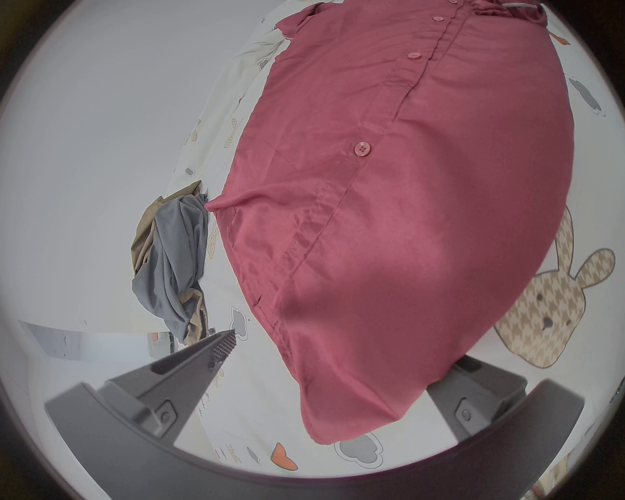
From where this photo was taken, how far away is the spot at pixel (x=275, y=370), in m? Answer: 0.145 m, roughly.
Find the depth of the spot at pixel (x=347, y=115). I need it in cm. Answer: It's roughly 11.4 cm from the lens.
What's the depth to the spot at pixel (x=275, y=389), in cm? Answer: The depth is 14.2 cm.
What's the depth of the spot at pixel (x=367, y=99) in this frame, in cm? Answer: 10.3 cm.
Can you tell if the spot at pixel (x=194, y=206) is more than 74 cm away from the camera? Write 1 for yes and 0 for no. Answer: 0
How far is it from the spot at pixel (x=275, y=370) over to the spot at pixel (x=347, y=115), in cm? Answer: I'd say 24.1 cm.
